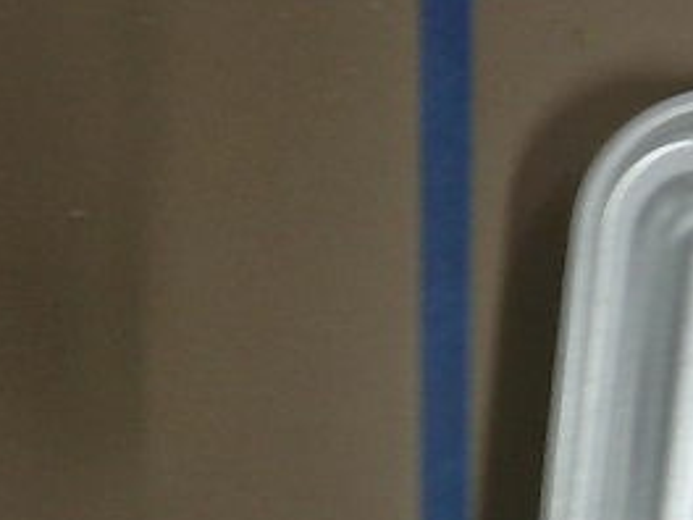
depth from camera for point (366, 161)
Answer in a sentence.
From where the picture was taken, point (366, 161) is about 23.1 cm away.
Find the distance between point (190, 411) and the camera. Answer in a sentence.
Seen from the camera, point (190, 411) lies at a depth of 23.4 cm.
What depth does the camera see point (442, 66) at? Answer in a sentence.
The depth of point (442, 66) is 23.1 cm.
How much distance separates the camera from point (303, 484)? Answer in a sentence.
The distance from the camera to point (303, 484) is 23.7 cm.
Point (605, 460) is less than 40 cm from camera, true?
yes
Determine whether point (515, 358) is positioned at a distance of less than 9.6 cm from the camera.
no
I'm wondering how far point (515, 358) is from point (547, 474). Answer in a sentence.
Measured point to point, point (547, 474) and point (515, 358) are 2.3 cm apart.
